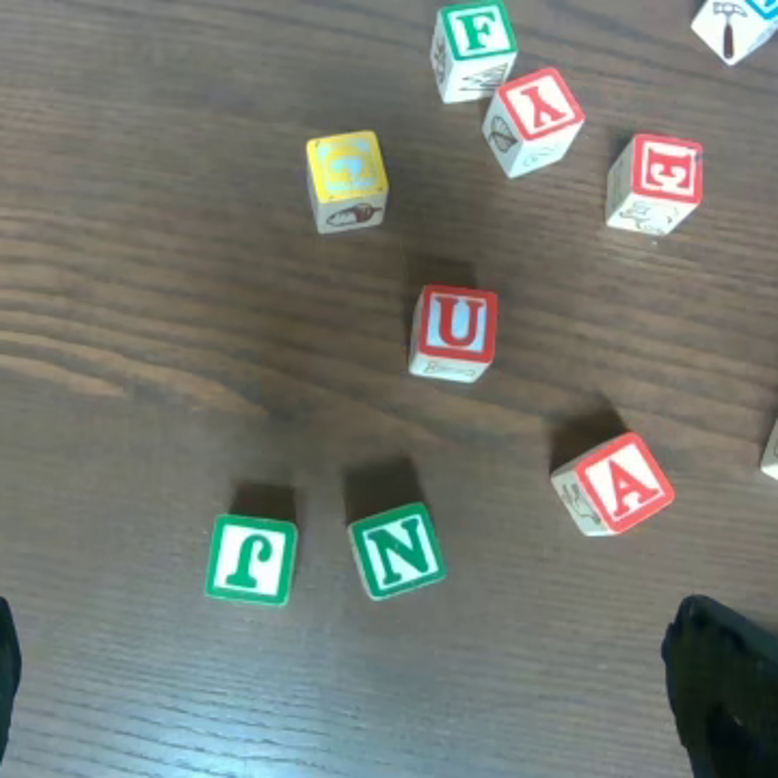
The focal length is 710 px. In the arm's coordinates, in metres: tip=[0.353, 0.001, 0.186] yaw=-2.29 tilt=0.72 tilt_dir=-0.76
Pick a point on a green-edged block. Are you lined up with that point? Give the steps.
Green-edged block: at (400, 560)
Spot straight below the gripper: (312, 600)
Offset right in the image ≈ 0.031 m
Offset up in the image ≈ 0.015 m
Image right, in the arm's axes = (cos(yaw), sin(yaw)) = (cos(-2.29), sin(-2.29)) = (-0.659, -0.752)
Image up, in the arm's axes = (-sin(yaw), cos(yaw)) = (0.752, -0.659)
Move = offset right × image right + offset up × image up = 0.031 × (-0.659, -0.752) + 0.015 × (0.752, -0.659) = (-0.009, -0.033) m
Goal = tip + move = (0.353, 0.001) + (-0.009, -0.033) = (0.344, -0.032) m
Distance to move = √((-0.009)² + (-0.033)²) = 0.034 m
Lined up (within 0.02 m)? 0.034 ≥ 0.02, so no
